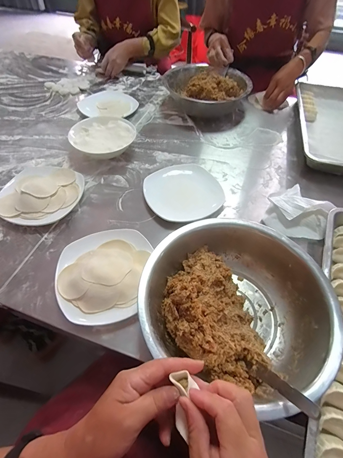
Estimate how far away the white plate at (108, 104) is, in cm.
82.6
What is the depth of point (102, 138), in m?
0.644
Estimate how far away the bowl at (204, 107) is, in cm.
82.6
